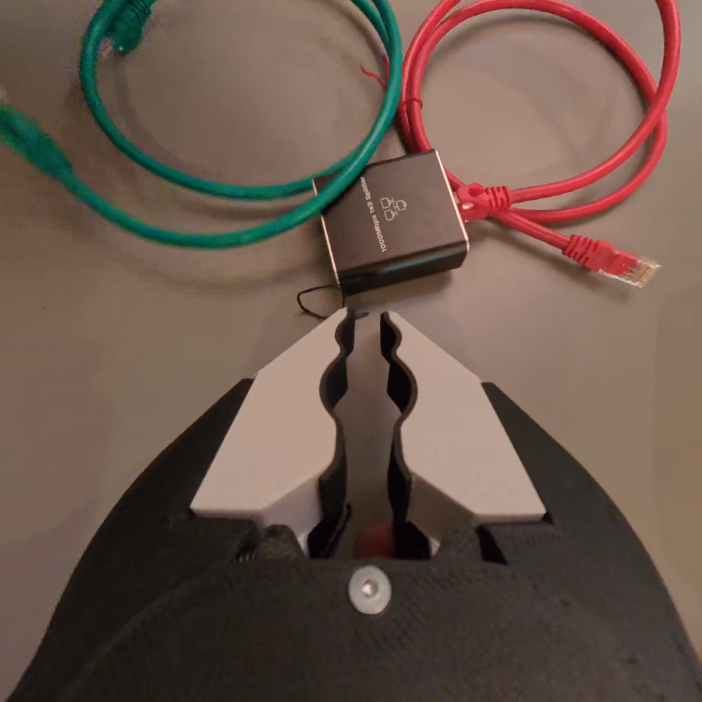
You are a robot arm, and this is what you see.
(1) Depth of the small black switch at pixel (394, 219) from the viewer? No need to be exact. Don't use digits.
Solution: Fifteen centimetres.
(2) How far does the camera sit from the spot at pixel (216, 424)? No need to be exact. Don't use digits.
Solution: Eight centimetres.
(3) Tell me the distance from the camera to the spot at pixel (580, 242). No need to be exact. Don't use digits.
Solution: Sixteen centimetres.
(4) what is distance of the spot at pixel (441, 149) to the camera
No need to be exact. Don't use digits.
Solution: Eighteen centimetres.
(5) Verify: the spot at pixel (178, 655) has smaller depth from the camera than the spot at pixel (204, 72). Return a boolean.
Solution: True
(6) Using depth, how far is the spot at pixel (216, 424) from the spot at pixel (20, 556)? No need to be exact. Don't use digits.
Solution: Thirteen centimetres.
